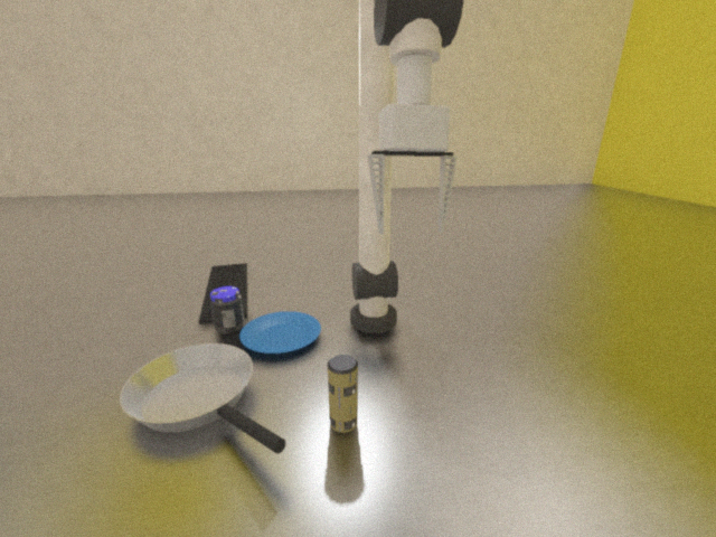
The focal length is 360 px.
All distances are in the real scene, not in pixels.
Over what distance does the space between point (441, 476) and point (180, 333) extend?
28.69 inches

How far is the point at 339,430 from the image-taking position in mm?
636

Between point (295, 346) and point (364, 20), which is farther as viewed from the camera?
point (295, 346)

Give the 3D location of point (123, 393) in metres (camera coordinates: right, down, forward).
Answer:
(-0.440, 0.234, 0.675)

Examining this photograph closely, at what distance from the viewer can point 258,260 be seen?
148.1cm

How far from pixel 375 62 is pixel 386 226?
359mm

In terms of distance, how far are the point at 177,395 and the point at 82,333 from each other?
435 mm

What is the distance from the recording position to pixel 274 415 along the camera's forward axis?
680 millimetres

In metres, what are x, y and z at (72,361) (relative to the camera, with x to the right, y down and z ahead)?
(-0.664, 0.217, 0.836)

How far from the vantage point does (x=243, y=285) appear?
119.8 centimetres

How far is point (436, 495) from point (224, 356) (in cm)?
52.5

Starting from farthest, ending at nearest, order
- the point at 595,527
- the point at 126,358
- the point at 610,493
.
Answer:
the point at 126,358
the point at 610,493
the point at 595,527

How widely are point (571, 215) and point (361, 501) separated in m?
2.274

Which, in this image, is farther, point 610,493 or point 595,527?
point 610,493

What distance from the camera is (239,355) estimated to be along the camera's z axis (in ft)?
2.620

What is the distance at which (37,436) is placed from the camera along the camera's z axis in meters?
0.633

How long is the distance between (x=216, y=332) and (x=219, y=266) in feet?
1.534

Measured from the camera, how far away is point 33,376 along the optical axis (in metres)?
0.787

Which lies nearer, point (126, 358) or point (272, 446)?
point (272, 446)

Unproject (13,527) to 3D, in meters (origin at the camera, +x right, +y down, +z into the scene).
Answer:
(-0.468, 0.352, 0.489)

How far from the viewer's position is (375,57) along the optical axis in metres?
0.758

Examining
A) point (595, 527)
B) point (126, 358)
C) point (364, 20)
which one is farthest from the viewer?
point (126, 358)

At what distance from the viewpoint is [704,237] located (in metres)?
1.788
